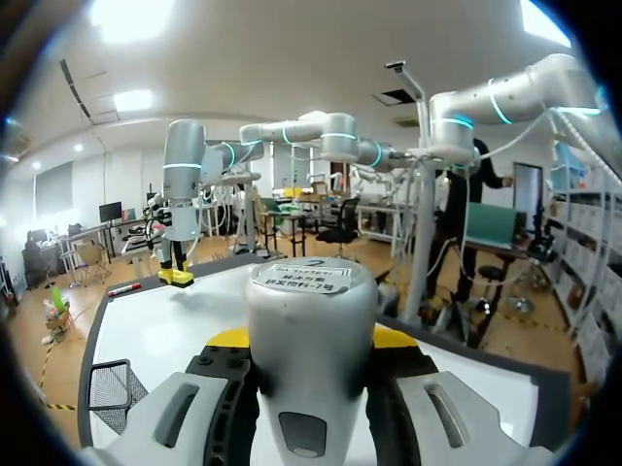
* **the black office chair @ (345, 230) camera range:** 254.7cm
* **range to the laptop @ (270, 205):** 265.9cm
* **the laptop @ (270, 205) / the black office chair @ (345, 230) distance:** 103.2cm
